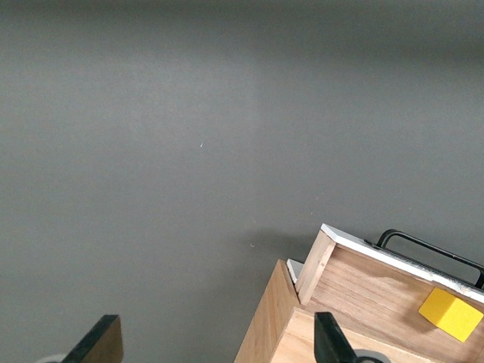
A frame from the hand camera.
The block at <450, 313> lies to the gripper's right.
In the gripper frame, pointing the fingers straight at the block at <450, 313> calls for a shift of 302 mm right and 108 mm down.
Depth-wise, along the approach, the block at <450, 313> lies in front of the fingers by 287 mm.
